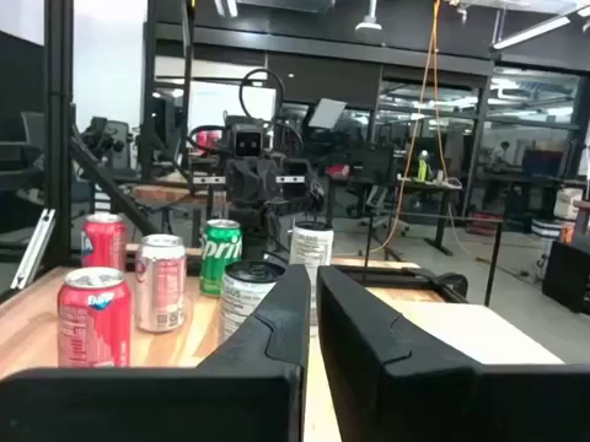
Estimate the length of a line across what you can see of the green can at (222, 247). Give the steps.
True size ≈ 14.0 cm
Edges: (218, 296), (225, 219)
Apparent size = √((225 − 218)² + (296 − 219)²) = 77 px
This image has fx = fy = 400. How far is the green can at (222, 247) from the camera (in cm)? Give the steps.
Distance = focal length × true size / apparent size = 400 × 14.0 / 77 = 72.7 cm
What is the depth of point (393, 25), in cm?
413.6
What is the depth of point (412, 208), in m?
4.547
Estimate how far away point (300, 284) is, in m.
0.091
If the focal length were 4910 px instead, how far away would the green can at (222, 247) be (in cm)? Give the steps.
Distance = focal length × true size / apparent size = 4910 × 14.0 / 77 = 892.7 cm
